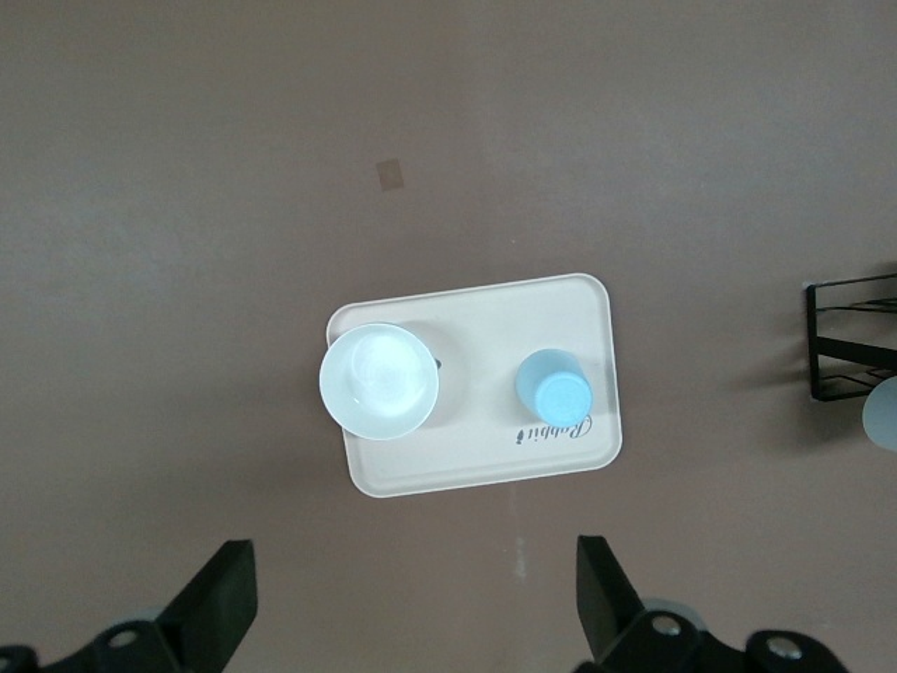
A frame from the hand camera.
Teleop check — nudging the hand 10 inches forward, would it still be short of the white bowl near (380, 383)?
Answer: yep
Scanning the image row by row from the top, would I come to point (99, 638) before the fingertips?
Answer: Nope.
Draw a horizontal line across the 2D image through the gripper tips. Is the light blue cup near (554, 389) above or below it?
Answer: In the 2D image, the light blue cup near (554, 389) is above the gripper tips.
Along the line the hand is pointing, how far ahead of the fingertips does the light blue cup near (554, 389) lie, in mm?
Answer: 353 millimeters or so.
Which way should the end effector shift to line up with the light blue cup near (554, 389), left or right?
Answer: Confirmed: right.
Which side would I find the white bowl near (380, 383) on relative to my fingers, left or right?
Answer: The white bowl near (380, 383)? left.
